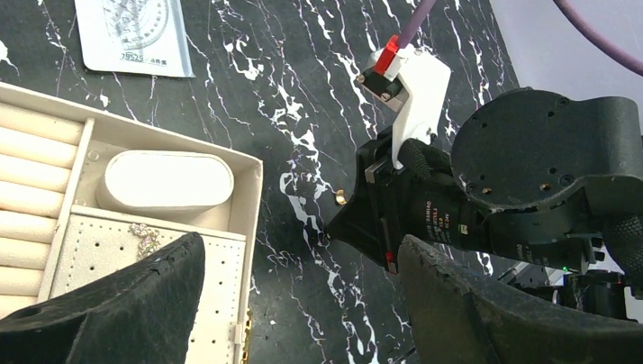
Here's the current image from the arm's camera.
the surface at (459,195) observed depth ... 24.7 centimetres
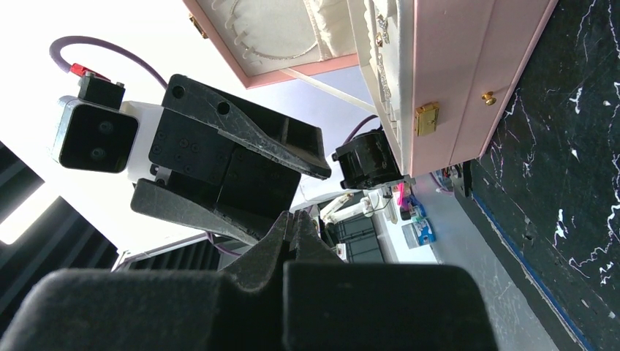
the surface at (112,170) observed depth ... 21.6 centimetres
